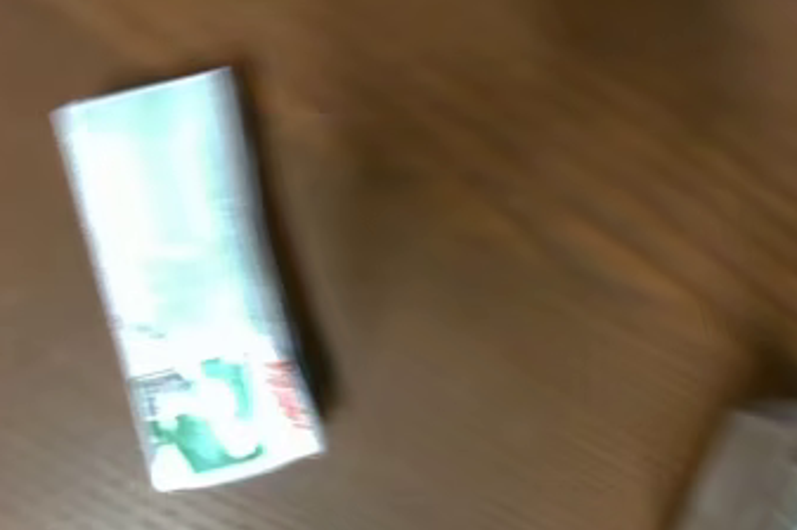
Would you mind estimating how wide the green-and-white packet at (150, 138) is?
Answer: The true width of the green-and-white packet at (150, 138) is 2.0 in.
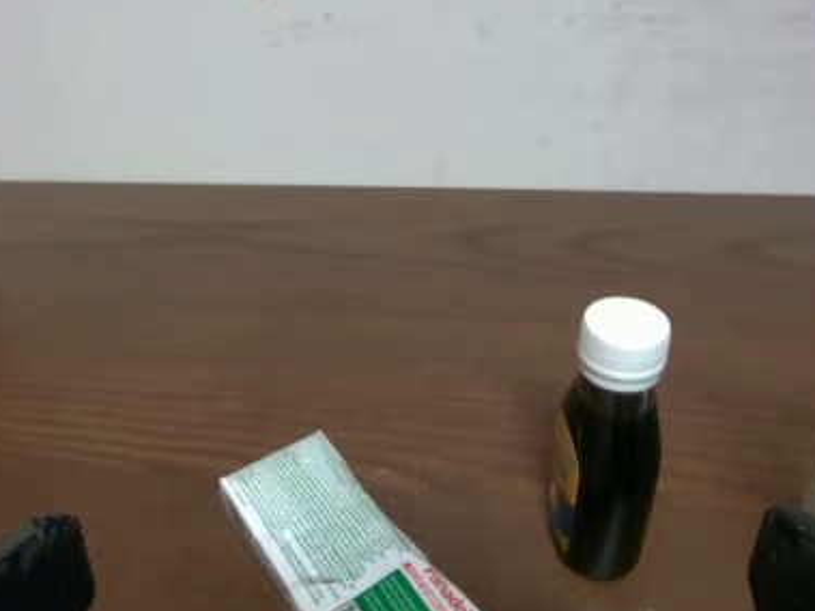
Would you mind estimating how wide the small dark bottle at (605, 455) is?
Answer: The true width of the small dark bottle at (605, 455) is 1.5 in.
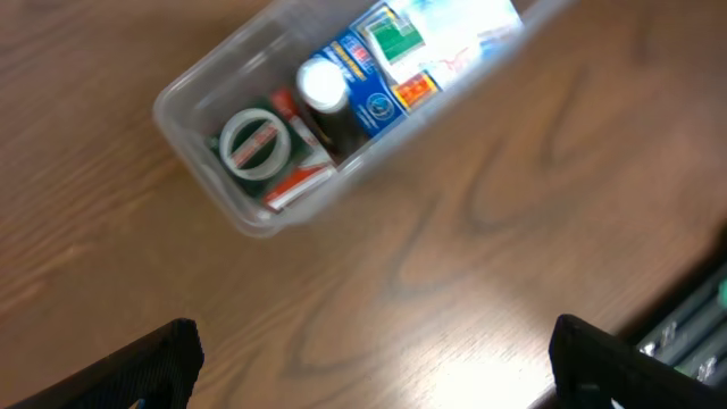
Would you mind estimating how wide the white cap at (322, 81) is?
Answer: The true width of the white cap at (322, 81) is 1.2 in.
